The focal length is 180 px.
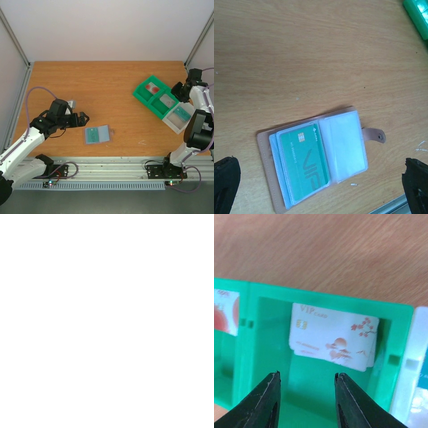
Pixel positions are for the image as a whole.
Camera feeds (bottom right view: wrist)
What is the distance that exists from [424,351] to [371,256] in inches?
4.45

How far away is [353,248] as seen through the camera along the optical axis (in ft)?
0.61

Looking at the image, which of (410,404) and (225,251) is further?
(225,251)

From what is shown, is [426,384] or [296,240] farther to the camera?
[296,240]

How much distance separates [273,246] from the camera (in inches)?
8.41

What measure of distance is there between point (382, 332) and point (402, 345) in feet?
0.18

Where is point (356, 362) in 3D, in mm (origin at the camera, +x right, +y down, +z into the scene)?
(36, 42, 180)

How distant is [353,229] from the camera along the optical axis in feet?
0.60

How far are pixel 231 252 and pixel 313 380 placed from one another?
20.6cm

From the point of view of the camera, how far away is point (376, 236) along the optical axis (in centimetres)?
17.9

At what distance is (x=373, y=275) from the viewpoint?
0.18m

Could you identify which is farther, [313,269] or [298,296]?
[313,269]

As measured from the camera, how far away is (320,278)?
0.20 metres

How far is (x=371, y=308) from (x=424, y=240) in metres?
0.11

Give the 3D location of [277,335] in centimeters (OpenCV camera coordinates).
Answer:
(-4.5, 1.5, 17.5)

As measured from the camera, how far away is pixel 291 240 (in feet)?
0.68

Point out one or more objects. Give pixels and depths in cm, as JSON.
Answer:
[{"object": "white card", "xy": [332, 337], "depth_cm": 18.2}, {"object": "green tray", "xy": [330, 301], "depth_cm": 12.2}]

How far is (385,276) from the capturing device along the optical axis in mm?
181
